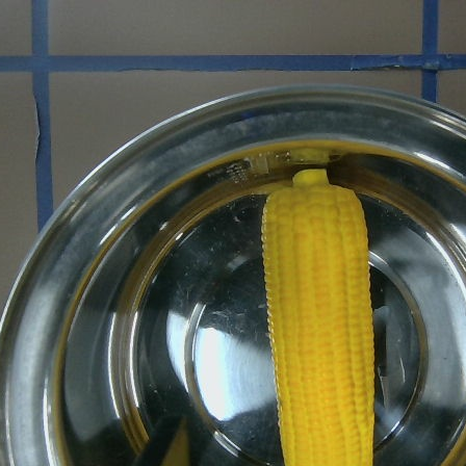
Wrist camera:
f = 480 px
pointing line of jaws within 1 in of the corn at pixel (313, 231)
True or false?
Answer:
false
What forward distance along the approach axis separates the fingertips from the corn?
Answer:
2.1 in
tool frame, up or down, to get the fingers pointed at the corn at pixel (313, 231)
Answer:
up
